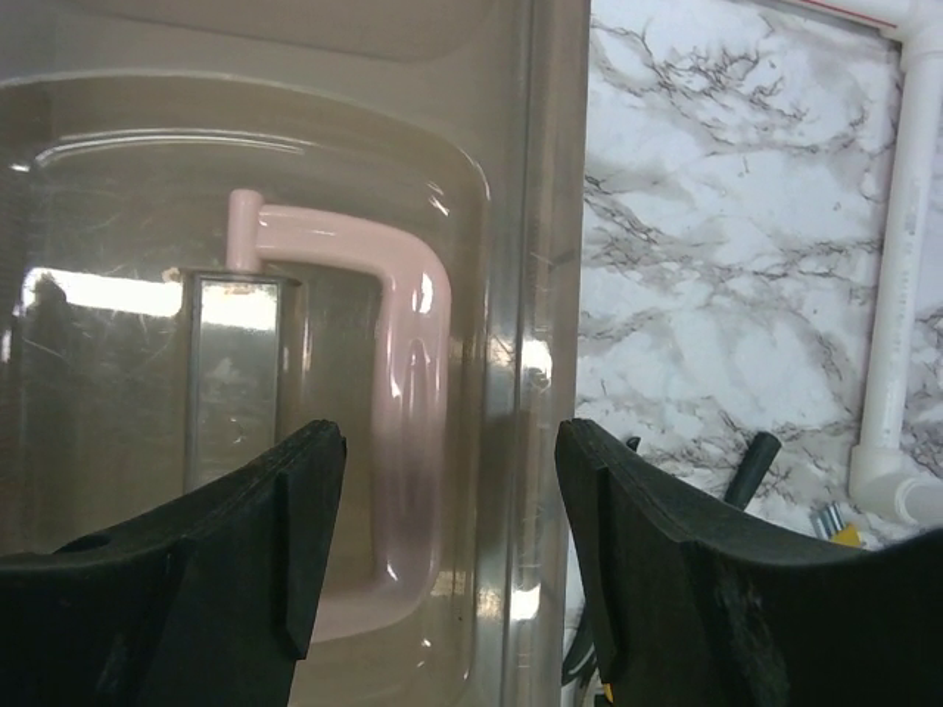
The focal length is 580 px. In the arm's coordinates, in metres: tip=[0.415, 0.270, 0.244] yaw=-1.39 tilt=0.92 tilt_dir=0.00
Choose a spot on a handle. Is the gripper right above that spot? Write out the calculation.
Handle: pixel (410, 364)
Going straight down, the gripper lands at: (443, 428)
Offset right in the picture ≈ -0.010 m
Offset up in the picture ≈ 0.018 m
Picture right, in the arm's axes = (cos(yaw), sin(yaw)) = (cos(-1.39), sin(-1.39)) = (0.180, -0.984)
Picture up, in the arm's axes = (-sin(yaw), cos(yaw)) = (0.984, 0.180)
Move = offset right · picture right + offset up · picture up = -0.010 · (0.180, -0.984) + 0.018 · (0.984, 0.180) = (0.016, 0.013) m
Target = tip + move = (0.415, 0.270) + (0.016, 0.013) = (0.431, 0.283) m
Distance to move = √(0.016² + 0.013²) = 0.021 m
Lined up (within 0.02 m)? 0.021 ≥ 0.02, so no
